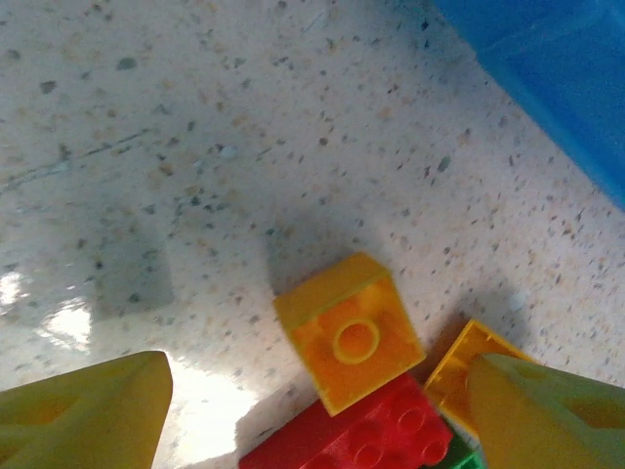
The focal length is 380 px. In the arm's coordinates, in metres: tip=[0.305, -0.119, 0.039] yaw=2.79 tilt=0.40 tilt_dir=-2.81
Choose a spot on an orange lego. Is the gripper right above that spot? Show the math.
Orange lego: pixel (346, 322)
Spot straight below the gripper: (305, 351)
Gap right in the image ≈ 0.011 m
Gap up in the image ≈ 0.008 m
Image right, in the arm's axes = (cos(yaw), sin(yaw)) = (cos(2.79), sin(2.79)) = (-0.939, 0.344)
Image up, in the arm's axes = (-sin(yaw), cos(yaw)) = (-0.344, -0.939)
Move = gap right × image right + gap up × image up = 0.011 × (-0.939, 0.344) + 0.008 × (-0.344, -0.939) = (-0.013, -0.004) m
Goal = tip + move = (0.305, -0.119) + (-0.013, -0.004) = (0.292, -0.123) m
Distance to move = √((-0.013)² + (-0.004)²) = 0.014 m
Lined up (within 0.02 m)? 0.014 < 0.02, so yes
